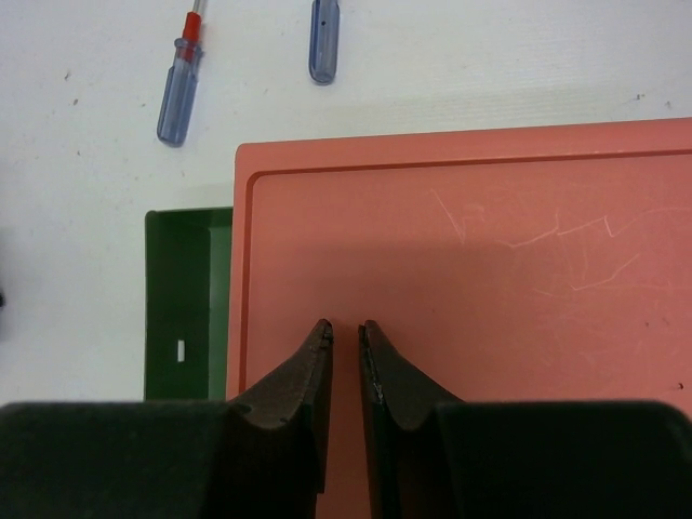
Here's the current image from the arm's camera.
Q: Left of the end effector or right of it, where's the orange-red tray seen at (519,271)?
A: Right
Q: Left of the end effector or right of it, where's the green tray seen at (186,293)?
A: Left
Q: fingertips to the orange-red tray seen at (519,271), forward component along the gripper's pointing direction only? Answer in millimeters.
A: 8 millimeters
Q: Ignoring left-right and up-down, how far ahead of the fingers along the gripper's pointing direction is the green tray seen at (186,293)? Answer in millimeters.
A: 99 millimeters
